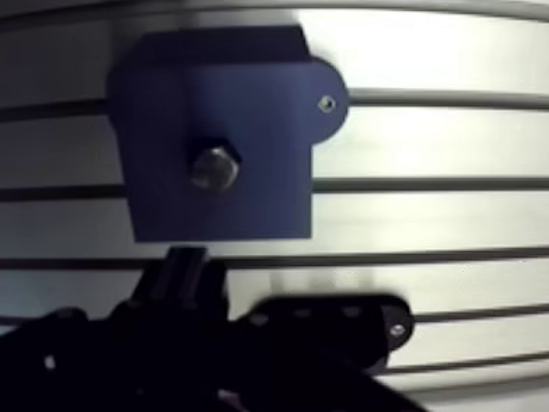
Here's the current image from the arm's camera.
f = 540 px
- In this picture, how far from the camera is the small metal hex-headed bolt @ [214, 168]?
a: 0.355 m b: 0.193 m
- b: 0.193 m
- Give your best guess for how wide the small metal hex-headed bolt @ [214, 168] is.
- 0.017 m.
